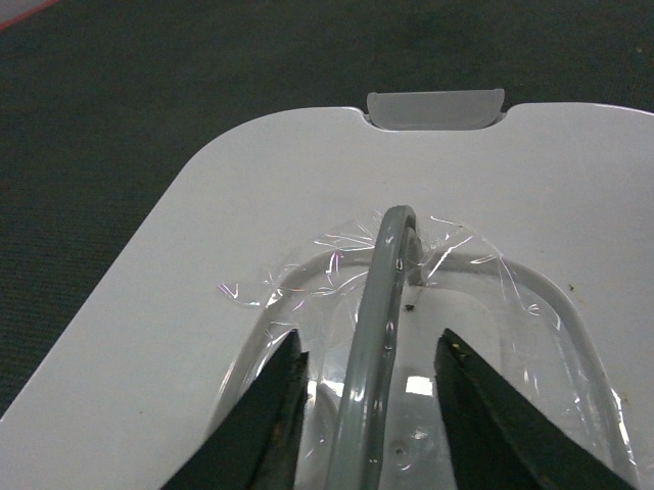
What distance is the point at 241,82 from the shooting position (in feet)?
0.98

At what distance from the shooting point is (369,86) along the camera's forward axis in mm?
302

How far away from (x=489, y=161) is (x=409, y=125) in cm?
4.7

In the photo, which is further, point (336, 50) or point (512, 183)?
point (336, 50)

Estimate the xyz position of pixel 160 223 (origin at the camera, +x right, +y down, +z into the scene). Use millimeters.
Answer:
(-74, -14, 175)

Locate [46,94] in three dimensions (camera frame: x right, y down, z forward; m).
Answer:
(-0.220, -0.124, 0.312)

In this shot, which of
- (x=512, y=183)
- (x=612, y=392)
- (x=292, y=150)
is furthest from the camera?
(x=292, y=150)

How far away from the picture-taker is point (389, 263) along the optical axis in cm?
11.7

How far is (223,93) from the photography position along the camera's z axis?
11.55 inches

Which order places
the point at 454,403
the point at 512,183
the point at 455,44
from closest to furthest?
the point at 454,403 < the point at 512,183 < the point at 455,44

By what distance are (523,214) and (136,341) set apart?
149 mm

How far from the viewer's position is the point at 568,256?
0.459 feet

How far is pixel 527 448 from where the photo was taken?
62mm

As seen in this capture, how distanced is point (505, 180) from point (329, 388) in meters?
0.11

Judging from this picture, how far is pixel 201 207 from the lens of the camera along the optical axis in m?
0.19

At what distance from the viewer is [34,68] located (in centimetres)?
37.0

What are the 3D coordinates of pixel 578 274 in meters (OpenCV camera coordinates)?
(0.081, 0.006, 0.136)

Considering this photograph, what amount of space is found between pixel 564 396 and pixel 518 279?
0.118ft

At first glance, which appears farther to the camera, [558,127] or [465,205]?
[558,127]

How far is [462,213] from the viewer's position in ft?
0.50

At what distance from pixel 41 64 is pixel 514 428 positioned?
18.77 inches

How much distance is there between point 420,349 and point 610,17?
27.4cm

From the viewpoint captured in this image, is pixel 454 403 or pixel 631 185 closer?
pixel 454 403
